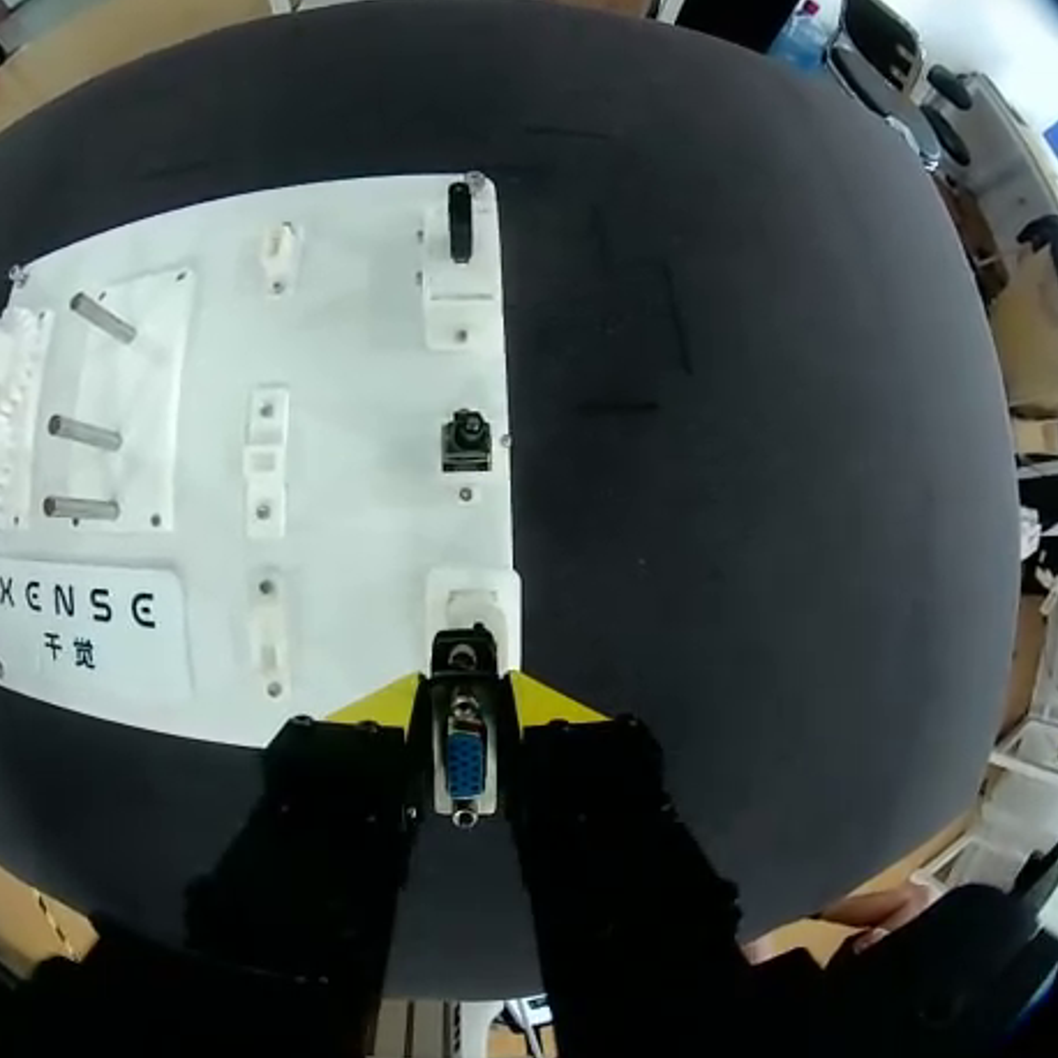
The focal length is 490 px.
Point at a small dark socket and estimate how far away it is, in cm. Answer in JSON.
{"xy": [460, 444], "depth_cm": 16.2}
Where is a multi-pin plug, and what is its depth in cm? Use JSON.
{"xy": [460, 763], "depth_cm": 9.8}
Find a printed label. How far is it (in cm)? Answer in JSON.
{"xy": [77, 608], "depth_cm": 16.5}
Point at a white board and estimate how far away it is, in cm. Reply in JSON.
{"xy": [352, 308], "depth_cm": 18.4}
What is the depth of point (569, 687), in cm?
19.2
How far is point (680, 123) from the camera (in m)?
0.213
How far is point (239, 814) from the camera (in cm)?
17.4
